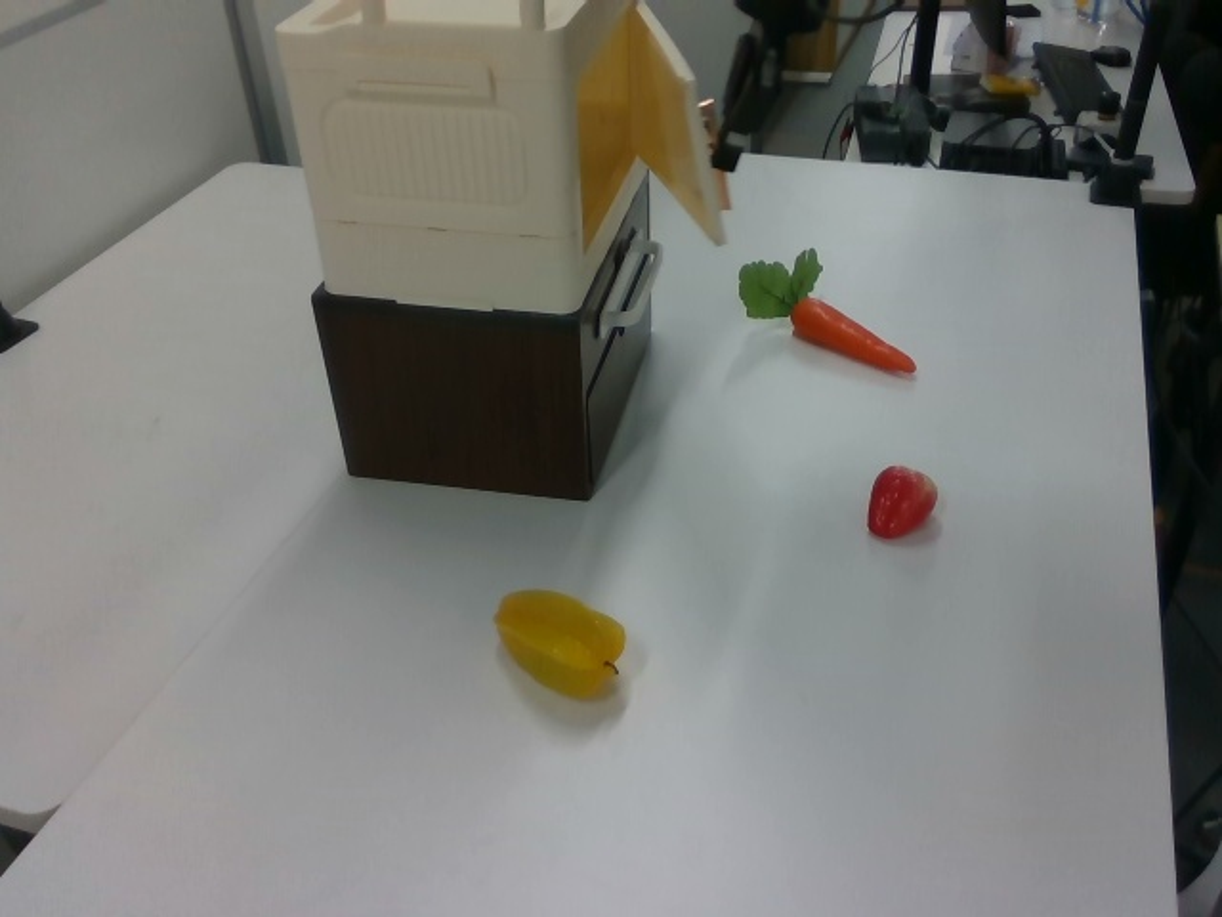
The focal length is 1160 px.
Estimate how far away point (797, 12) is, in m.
0.922
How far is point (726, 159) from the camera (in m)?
1.009
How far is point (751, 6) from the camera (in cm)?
93.0
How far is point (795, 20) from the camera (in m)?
0.926
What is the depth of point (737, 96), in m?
0.977
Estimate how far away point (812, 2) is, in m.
0.921
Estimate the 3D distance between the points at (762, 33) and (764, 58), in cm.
2.0
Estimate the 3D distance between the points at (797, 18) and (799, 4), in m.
0.010
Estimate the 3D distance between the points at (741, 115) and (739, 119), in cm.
0.4
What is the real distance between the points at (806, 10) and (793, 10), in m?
0.011
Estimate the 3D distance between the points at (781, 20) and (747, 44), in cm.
4.0
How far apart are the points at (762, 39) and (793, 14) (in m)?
0.030
